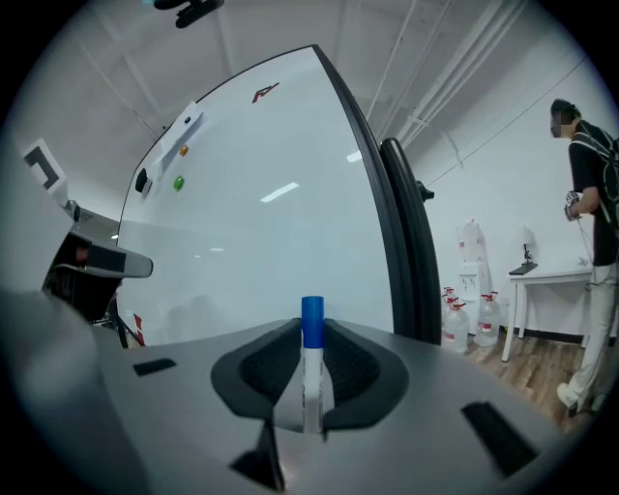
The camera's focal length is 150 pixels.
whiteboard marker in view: True
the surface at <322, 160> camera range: 6 in
